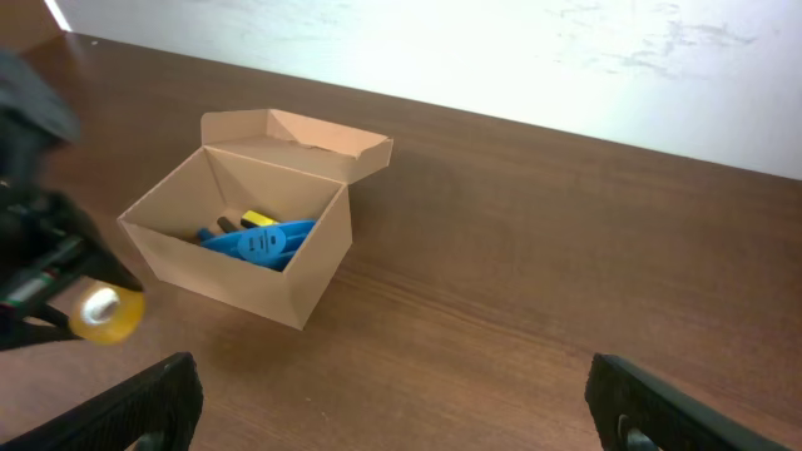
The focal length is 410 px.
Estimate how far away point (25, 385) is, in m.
0.389
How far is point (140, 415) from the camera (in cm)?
7.3
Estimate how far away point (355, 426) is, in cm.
37.1
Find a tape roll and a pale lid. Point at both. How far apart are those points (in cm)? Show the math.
Tape roll: pixel (109, 306), depth ≈ 33.6 cm
Pale lid: pixel (338, 152), depth ≈ 57.6 cm
Difference in the image plane ≈ 23.2 cm
Depth difference = 57.6 − 33.6 = 24.0 cm
Total distance = √(difference in the image plane² + depth difference²) = √(23.2² + 24.0²) = 33.4 cm
